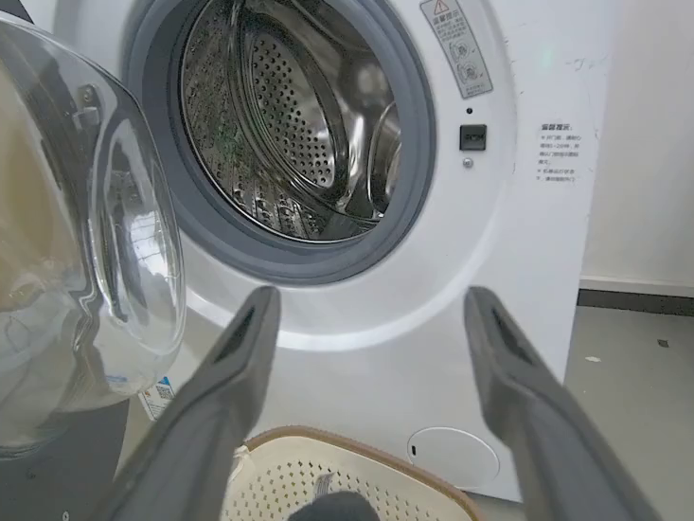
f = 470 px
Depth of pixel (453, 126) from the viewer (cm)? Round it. 40 cm
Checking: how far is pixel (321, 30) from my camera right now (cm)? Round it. 75 cm
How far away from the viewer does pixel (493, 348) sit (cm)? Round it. 9 cm
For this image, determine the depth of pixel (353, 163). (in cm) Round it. 85 cm
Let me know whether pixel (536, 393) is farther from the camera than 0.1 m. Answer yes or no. no
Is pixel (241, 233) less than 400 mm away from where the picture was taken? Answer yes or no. no
